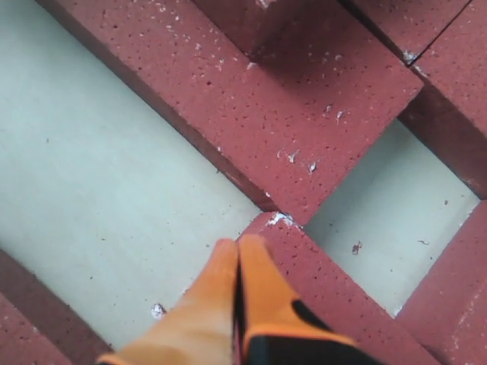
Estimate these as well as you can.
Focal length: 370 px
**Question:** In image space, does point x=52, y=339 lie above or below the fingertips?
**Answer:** Below.

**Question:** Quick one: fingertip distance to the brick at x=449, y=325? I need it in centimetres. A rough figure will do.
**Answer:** 16 cm.

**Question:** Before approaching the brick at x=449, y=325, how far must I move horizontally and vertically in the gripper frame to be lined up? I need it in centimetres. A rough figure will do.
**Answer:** 12 cm to the right, then 8 cm down.

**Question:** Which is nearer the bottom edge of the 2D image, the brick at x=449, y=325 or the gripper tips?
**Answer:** The brick at x=449, y=325.

